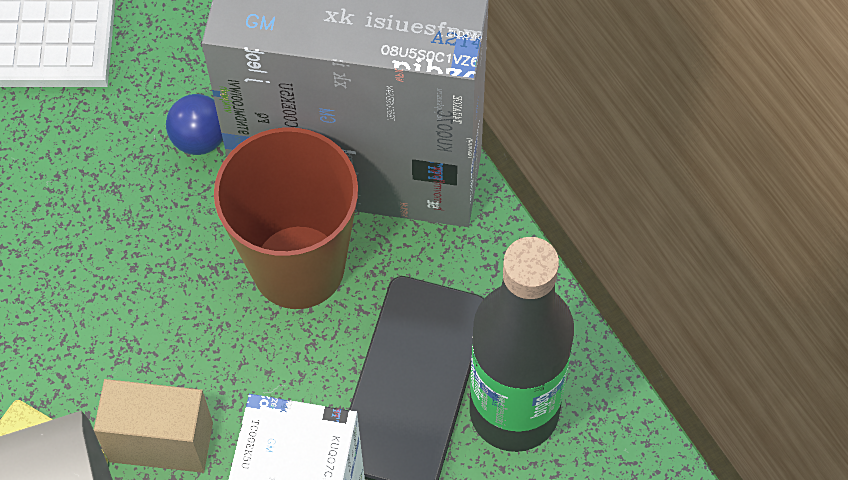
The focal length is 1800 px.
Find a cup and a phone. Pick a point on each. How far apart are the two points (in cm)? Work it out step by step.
Cup: pixel (289, 213), depth ≈ 123.1 cm
Phone: pixel (414, 379), depth ≈ 119.2 cm
Offset in the image plane ≈ 14.0 cm
Depth offset = 123.1 - 119.2 = 3.9 cm
Total distance = √(offset in the image plane² + depth offset²) = √(14.0² + 3.9²) = 14.5 cm
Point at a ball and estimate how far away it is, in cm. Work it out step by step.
Pixel: (194, 124)
Edges: (186, 96), (199, 154)
Size in the image = √((199 - 186)² + (154 - 96)²) = 59 px
Real size ≈ 4.1 cm
Depth = focal length × real size / size in the image = 1800 × 4.1 / 59 = 125.1 cm
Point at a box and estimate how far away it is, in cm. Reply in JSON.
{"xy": [154, 425], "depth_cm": 112.2}
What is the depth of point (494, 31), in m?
2.16
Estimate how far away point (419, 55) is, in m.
1.07
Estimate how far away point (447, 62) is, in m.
1.07
